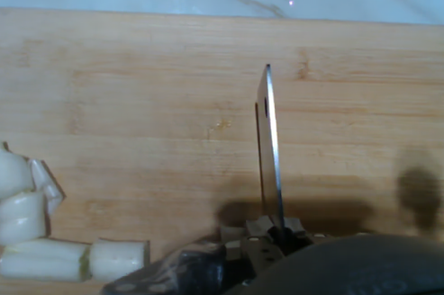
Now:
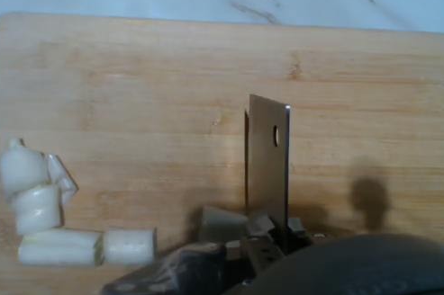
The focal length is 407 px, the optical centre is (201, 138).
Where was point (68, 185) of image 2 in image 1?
[54, 193]
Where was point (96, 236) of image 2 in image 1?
[82, 249]
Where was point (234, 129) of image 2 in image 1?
[235, 135]
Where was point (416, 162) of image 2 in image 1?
[442, 173]
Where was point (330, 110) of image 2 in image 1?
[343, 113]
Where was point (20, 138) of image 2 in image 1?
[3, 142]
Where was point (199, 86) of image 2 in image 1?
[196, 87]
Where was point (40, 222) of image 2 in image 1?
[23, 232]
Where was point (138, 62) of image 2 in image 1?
[129, 60]
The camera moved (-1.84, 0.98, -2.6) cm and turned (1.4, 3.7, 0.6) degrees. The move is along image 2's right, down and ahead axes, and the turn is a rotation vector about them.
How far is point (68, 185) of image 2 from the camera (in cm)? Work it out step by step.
Same point in image 1: (54, 193)
Lens distortion: small
With the camera's turn undone = (54, 193) rotated by (-1.4, -3.7, -0.6) degrees = (24, 206)
Shift in x = 24 - 68 = -44 px
Pixels from centre = 24 - 201 = -177 px
Depth = (focal length × move right - pixels from centre × move ahead) / shift = (407 × (-1.84) - (-177) × (-2.6)) / (-44) = (-748.88 - 460.2) / (-44) = -1209.08 / (-44) = 27.5 cm
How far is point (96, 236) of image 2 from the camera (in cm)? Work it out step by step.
Same point in image 1: (82, 249)
Lens distortion: small
With the camera's turn undone = (82, 249) rotated by (-1.4, -3.7, -0.6) degrees = (53, 264)
Shift in x = 53 - 96 = -43 px
Pixels from centre = 53 - 201 = -148 px
Depth = (focal length × move right - pixels from centre × move ahead) / shift = (407 × (-1.84) - (-148) × (-2.6)) / (-43) = (-748.88 - 384.8) / (-43) = -1133.68 / (-43) = 26.4 cm
